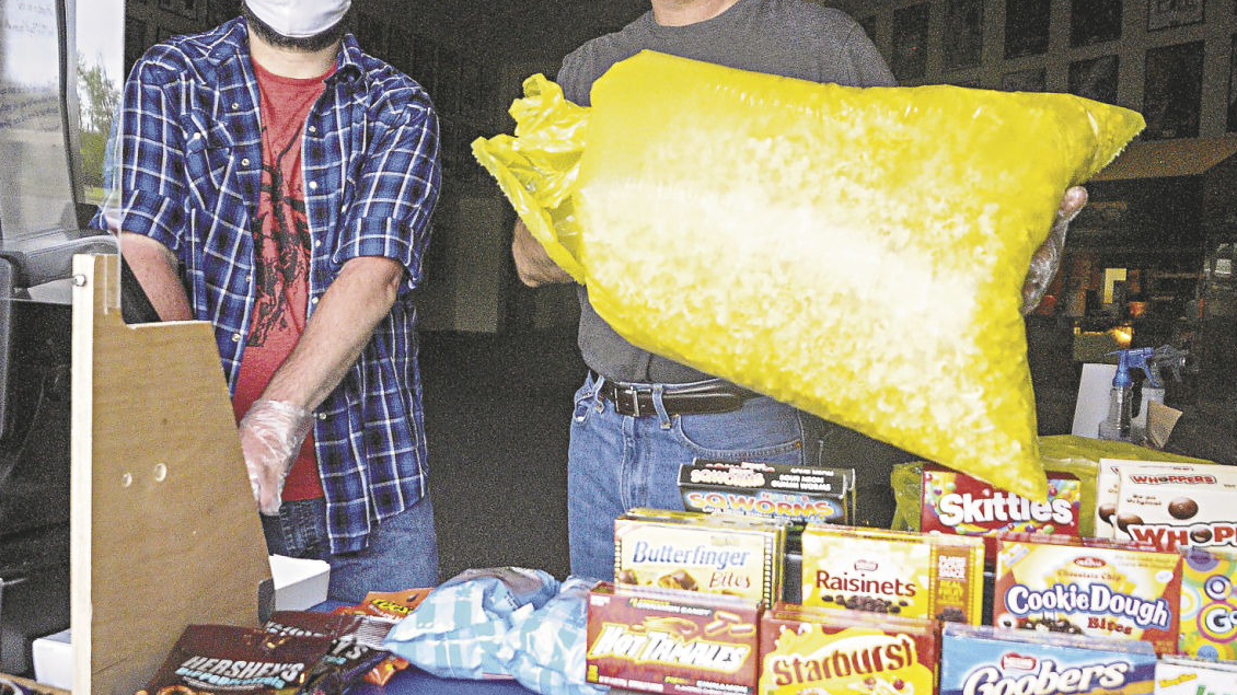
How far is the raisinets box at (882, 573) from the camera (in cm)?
82.4
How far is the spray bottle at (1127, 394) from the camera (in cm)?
222.9
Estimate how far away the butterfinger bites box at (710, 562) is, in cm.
86.2
